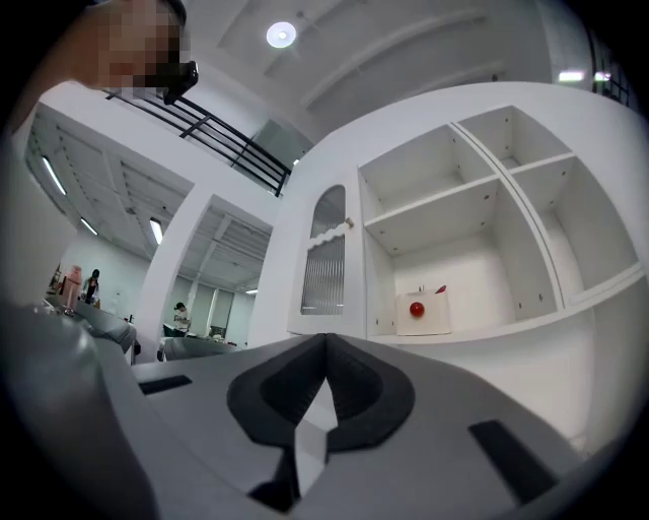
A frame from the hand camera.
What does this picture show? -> A fisheye view from a gripper facing a white shelving unit that holds a few small red items on a pale board, inside a large bright indoor space.
What is the true 3D distance from the door at column 327, row 255 to pixel column 309, row 213? Reply in plain English. -> Straight-line distance, the door at column 327, row 255 to pixel column 309, row 213: 28.9 centimetres.
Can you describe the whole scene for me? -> A grey gripper with black tips points toward a white cabinet with open compartments, one of which holds a pale board with small red items on it. To the left, openings in a white wall show a bright room with ceiling strip lights and people in the background. Above, there is a black railing and a high white ceiling with a round light.
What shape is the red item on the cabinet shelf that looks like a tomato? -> Round, like a ball
depth from camera for the door at column 327, row 255
Use a full sentence. -> The door at column 327, row 255 lies at roughly 50.3 centimetres from the camera.
